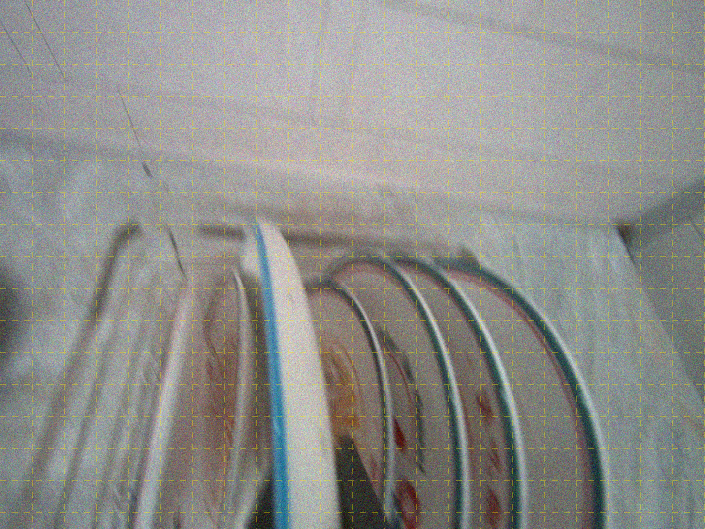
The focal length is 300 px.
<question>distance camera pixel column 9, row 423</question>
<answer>~208 mm</answer>
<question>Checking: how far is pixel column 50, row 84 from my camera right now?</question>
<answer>~325 mm</answer>
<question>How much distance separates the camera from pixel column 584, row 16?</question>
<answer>~335 mm</answer>
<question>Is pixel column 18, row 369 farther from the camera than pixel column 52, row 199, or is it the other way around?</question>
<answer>pixel column 52, row 199</answer>
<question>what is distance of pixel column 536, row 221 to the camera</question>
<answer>~517 mm</answer>
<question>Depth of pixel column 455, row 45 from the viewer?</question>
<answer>~343 mm</answer>
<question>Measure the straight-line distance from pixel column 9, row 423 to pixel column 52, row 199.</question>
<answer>~240 mm</answer>
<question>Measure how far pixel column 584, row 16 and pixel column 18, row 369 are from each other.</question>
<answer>~619 mm</answer>
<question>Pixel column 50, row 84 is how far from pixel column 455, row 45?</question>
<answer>~469 mm</answer>
